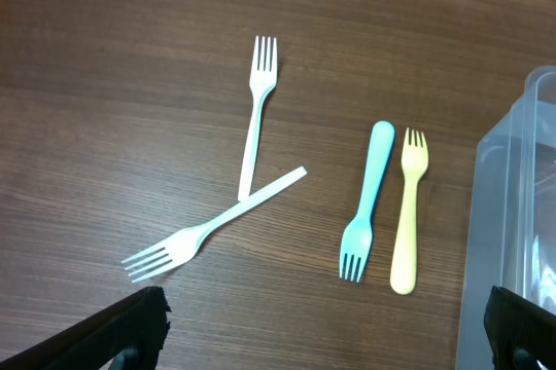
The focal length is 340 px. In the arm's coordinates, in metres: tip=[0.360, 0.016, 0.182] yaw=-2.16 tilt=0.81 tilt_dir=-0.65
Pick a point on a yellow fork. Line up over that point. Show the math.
Yellow fork: pixel (415, 148)
Spot straight below the gripper: (310, 306)
Gap right in the picture ~ 0.097 m
Gap up in the picture ~ 0.145 m
Picture right, in the arm's axes = (cos(yaw), sin(yaw)) = (cos(-2.16), sin(-2.16)) = (-0.556, -0.831)
Picture up, in the arm's axes = (-sin(yaw), cos(yaw)) = (0.831, -0.556)
Move = gap right * picture right + gap up * picture up = 0.097 * (-0.556, -0.831) + 0.145 * (0.831, -0.556) = (0.067, -0.161) m
Goal = tip + move = (0.360, 0.016) + (0.067, -0.161) = (0.427, -0.145) m
Distance to move = sqrt(0.067**2 + (-0.161)**2) = 0.174 m
Lined up to begin with (within 0.02 m)? 0.174 >= 0.02, so no
